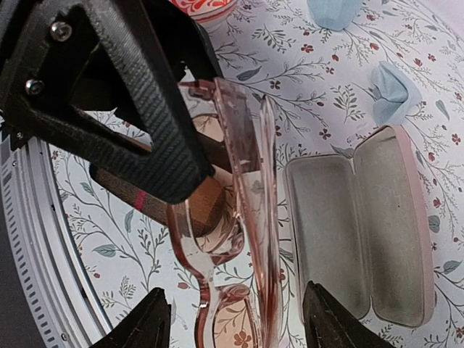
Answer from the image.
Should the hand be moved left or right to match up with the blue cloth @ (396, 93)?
Right!
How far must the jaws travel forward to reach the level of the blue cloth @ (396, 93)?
0.193 metres ahead.
